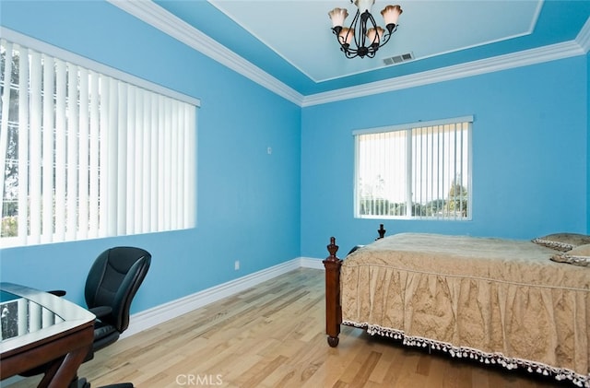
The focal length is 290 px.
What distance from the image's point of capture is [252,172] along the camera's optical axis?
4.05 m

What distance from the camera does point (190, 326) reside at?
274 cm

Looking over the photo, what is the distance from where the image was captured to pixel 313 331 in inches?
104

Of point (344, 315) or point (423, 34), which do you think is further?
point (423, 34)

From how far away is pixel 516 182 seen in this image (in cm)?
369

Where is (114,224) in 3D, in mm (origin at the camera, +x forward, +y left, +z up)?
(2510, 1561, -264)

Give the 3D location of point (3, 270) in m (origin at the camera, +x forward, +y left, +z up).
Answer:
(1.87, 1.89, -0.49)

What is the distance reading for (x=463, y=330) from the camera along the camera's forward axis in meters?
2.00

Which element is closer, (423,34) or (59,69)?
(59,69)

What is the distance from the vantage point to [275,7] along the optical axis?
275 centimetres

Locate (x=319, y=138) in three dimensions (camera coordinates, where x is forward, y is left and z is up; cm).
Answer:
(509, -43, 97)

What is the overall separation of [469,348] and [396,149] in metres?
3.09

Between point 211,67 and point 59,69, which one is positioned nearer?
point 59,69

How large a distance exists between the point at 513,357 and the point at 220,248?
9.41ft

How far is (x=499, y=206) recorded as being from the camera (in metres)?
3.77

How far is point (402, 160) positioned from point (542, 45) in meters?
2.06

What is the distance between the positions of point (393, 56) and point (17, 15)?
11.7 feet

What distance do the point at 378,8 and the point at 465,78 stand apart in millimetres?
1953

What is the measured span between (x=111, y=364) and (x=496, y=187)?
14.8 ft

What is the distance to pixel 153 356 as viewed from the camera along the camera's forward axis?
7.26ft

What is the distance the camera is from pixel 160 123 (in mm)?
2912

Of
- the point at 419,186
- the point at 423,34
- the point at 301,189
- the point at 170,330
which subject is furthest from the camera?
the point at 301,189

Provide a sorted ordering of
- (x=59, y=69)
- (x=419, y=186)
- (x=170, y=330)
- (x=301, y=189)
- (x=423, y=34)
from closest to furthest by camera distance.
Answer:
(x=59, y=69) → (x=170, y=330) → (x=423, y=34) → (x=419, y=186) → (x=301, y=189)
